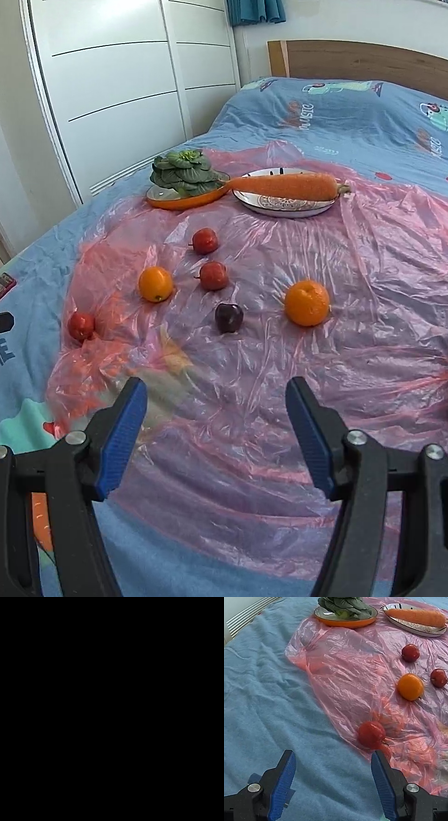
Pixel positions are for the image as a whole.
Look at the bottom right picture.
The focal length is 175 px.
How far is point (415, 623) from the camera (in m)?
0.39
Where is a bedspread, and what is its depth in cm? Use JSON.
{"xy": [251, 687], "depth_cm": 28.2}
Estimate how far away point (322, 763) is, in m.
0.20
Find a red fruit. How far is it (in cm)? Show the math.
Location: (370, 734)
Edges: (365, 746), (376, 721)
Size in pixels = √((376 - 365)² + (746 - 721)²) = 27 px
True size ≈ 3.3 cm
Distance = focal length × true size / size in pixels = 175 × 3.3 / 27 = 21.4 cm
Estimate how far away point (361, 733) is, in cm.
20.5
